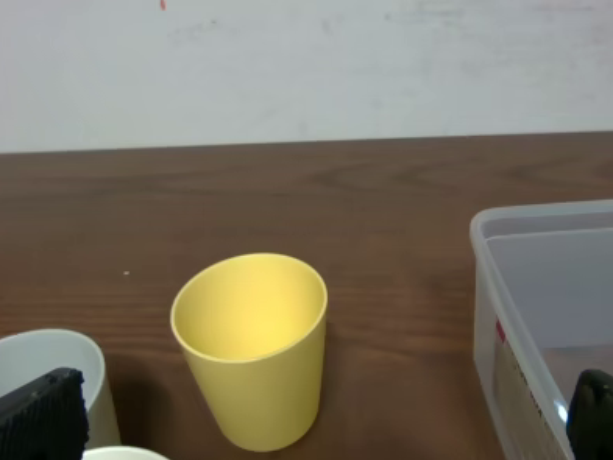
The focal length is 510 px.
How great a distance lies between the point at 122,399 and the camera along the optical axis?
307 millimetres

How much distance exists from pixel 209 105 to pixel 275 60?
9.4 cm

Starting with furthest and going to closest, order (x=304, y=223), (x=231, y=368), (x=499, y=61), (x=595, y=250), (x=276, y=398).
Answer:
(x=499, y=61), (x=304, y=223), (x=595, y=250), (x=276, y=398), (x=231, y=368)

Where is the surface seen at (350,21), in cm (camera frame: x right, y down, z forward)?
(4.6, -21.9, 52.4)

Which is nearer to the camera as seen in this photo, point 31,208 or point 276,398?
point 276,398

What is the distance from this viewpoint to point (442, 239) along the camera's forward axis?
41.9cm

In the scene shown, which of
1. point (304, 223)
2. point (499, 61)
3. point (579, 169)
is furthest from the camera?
point (499, 61)

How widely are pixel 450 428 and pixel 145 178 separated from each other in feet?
1.343

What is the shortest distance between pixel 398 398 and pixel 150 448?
5.51 inches

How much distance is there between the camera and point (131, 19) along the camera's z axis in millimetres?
537

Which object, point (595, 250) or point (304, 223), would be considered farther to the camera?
point (304, 223)

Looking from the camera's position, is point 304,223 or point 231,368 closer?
point 231,368

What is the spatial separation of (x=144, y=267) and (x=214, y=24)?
0.277 meters

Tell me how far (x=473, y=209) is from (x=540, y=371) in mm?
295

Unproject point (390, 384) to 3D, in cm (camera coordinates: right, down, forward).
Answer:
(5.0, 9.2, 30.2)

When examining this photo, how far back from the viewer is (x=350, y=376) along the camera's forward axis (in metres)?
0.310

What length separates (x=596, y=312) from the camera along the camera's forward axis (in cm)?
30.1

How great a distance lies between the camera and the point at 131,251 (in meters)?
0.437

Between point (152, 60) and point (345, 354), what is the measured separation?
0.406m

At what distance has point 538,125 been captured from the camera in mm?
575

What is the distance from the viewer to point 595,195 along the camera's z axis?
45.9cm

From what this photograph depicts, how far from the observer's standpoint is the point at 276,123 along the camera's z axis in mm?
592

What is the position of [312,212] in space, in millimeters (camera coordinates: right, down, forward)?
(6, -16, 469)
